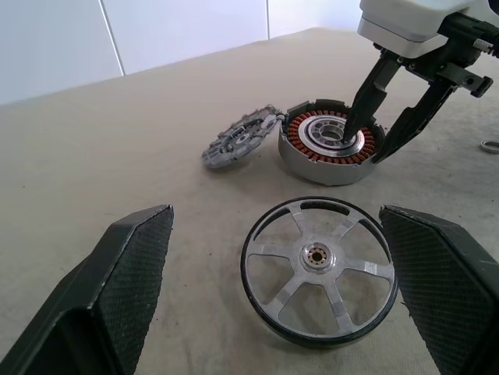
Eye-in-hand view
Physically, the lid is about 8.6 cm in length.
Comparing the rotor and the housing, the more distant object is the housing.
Judging by eye, the lid is 27.9 cm from the camera.
